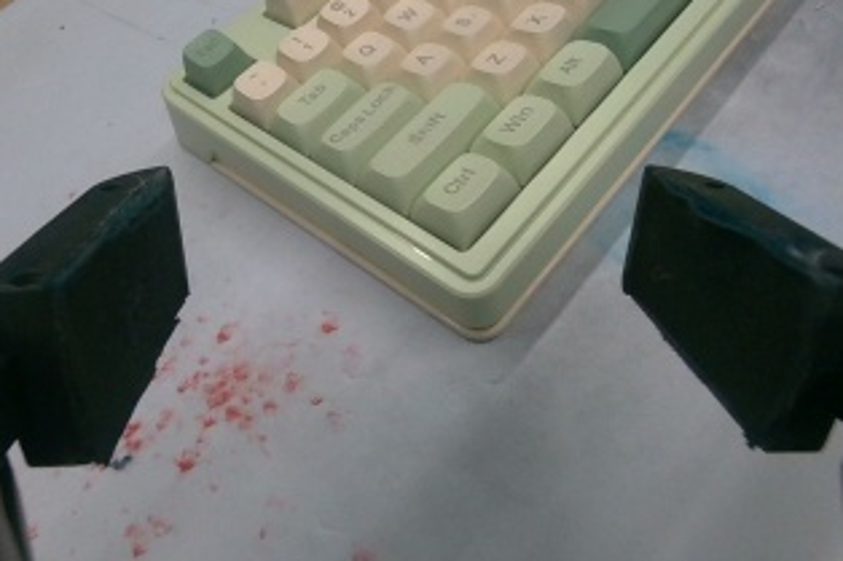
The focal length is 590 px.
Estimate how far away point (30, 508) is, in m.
0.152
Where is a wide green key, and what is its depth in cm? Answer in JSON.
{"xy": [642, 6], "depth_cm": 16.0}
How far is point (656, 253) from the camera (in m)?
0.094
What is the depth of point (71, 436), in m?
0.071
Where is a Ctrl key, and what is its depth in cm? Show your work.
Pixel: (465, 199)
Edge pixels: (435, 232), (496, 164)
Size in the image = sqrt((496 - 435)^2 + (232 - 164)^2) = 91 px
Physical size ≈ 2.2 cm
Depth = focal length * physical size / size in the image = 590 * 2.2 / 91 = 14.3 cm
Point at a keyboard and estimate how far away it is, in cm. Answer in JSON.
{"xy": [460, 68], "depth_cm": 16.8}
